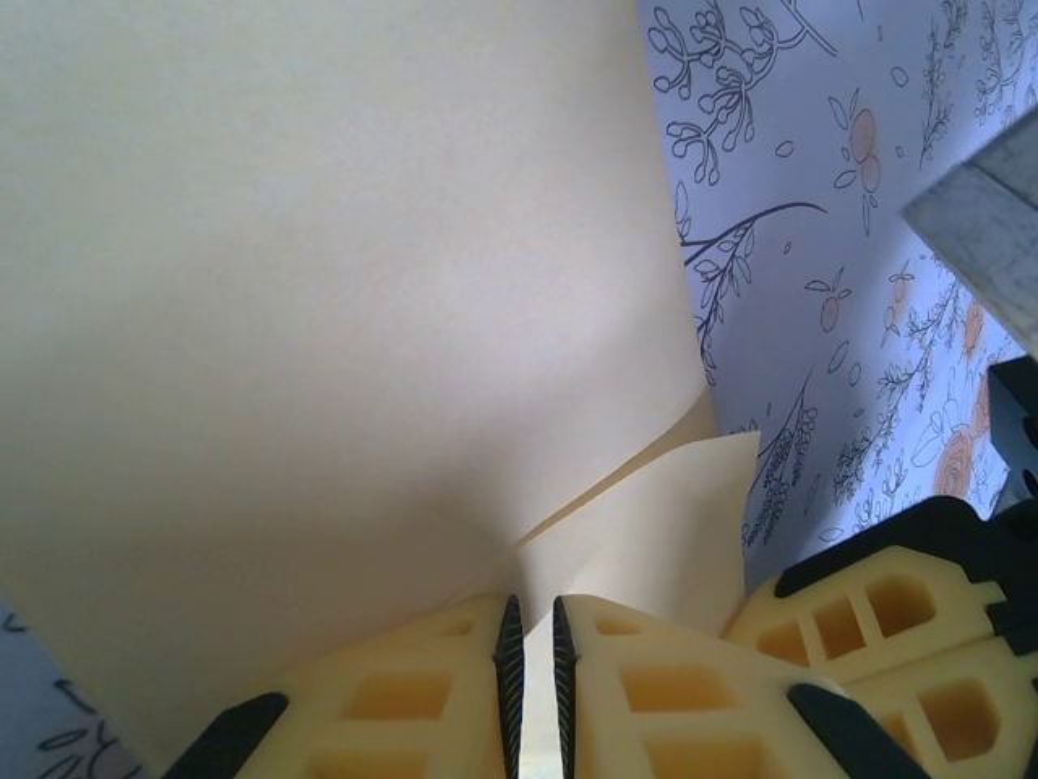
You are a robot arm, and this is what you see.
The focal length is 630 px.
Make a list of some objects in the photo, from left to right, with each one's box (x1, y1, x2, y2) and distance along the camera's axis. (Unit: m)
1. beige paper sheet: [0, 0, 712, 771]; 0.070 m
2. beige paper sheet: [464, 433, 759, 766]; 0.116 m

